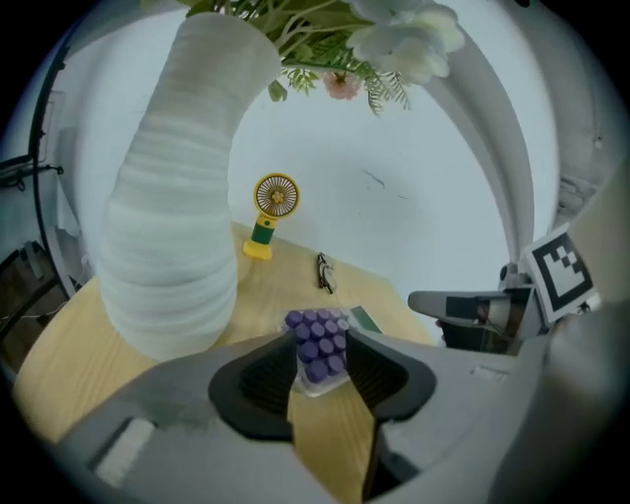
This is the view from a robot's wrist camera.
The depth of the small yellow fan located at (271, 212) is 23.3 cm.
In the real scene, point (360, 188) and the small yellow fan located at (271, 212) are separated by 23.2 cm, point to point.
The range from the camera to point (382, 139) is 29.2 cm.
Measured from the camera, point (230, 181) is 28.5 cm away.
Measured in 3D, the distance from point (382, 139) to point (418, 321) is 47.5 cm.
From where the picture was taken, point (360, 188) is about 34.2 cm away.
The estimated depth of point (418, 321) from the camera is 33.2 cm.
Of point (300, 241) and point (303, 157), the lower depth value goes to point (303, 157).
